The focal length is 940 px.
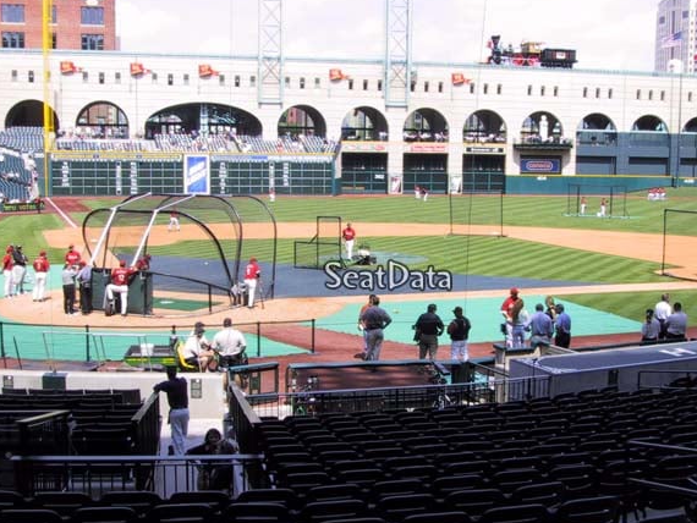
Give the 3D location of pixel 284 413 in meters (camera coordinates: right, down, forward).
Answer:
(-1.28, 3.04, 18.77)

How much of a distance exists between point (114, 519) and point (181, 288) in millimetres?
27944

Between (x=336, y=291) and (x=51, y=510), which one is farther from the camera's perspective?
(x=336, y=291)

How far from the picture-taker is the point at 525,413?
44.6 feet

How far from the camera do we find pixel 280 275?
127 feet

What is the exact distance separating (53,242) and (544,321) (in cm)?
3277

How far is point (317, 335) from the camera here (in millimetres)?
28101

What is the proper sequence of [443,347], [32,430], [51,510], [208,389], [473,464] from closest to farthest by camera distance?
1. [51,510]
2. [473,464]
3. [32,430]
4. [208,389]
5. [443,347]

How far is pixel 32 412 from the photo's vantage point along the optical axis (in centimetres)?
1299

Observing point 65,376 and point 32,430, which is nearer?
point 32,430

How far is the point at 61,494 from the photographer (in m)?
8.64

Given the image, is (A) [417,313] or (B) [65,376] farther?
(A) [417,313]

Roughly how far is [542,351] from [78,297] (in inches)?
653

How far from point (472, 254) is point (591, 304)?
42.4 ft

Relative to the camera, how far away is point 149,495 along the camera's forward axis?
329 inches

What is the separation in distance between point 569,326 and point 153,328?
12231 millimetres

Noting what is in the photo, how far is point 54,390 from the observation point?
18529 millimetres

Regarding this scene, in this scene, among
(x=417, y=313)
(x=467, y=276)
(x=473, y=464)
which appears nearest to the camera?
(x=473, y=464)

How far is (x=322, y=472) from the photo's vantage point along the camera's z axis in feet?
31.0

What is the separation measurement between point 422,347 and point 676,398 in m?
10.0

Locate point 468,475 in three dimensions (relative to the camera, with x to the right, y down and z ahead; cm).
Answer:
(116, 207, 898)

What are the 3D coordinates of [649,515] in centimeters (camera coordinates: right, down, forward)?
(324, 273, 997)

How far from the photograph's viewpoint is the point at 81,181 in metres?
79.6
